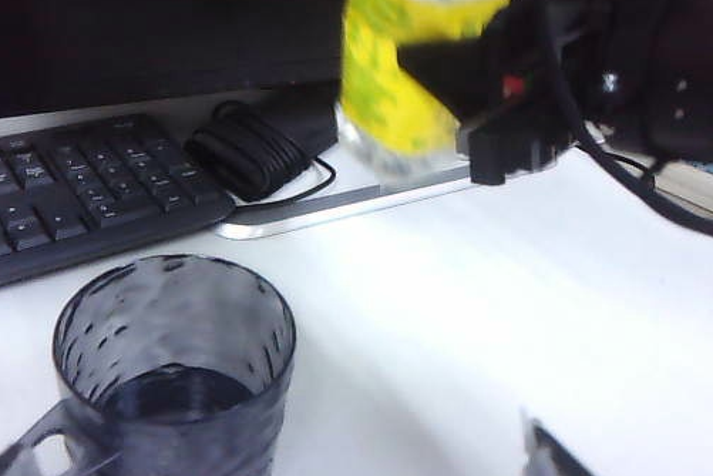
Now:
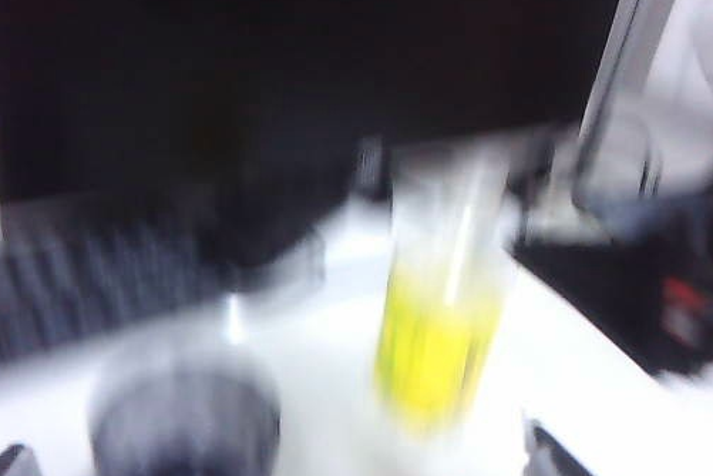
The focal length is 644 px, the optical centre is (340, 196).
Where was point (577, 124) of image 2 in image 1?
hidden
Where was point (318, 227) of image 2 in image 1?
[326, 142]
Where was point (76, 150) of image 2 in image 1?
[44, 33]
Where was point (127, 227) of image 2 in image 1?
[110, 135]
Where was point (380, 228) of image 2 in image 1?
hidden
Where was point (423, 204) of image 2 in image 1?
hidden
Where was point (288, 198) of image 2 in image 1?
[291, 109]
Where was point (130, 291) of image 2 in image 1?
[114, 202]
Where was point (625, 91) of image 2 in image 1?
hidden
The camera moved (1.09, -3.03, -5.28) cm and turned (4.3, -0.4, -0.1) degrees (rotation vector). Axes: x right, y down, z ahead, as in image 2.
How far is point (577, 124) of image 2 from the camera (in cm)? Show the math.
In image 1: hidden, so can't triangulate
Estimated depth ≈ 65.2 cm
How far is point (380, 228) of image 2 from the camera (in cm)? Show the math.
In image 1: hidden, so can't triangulate
Estimated depth ≈ 58.3 cm
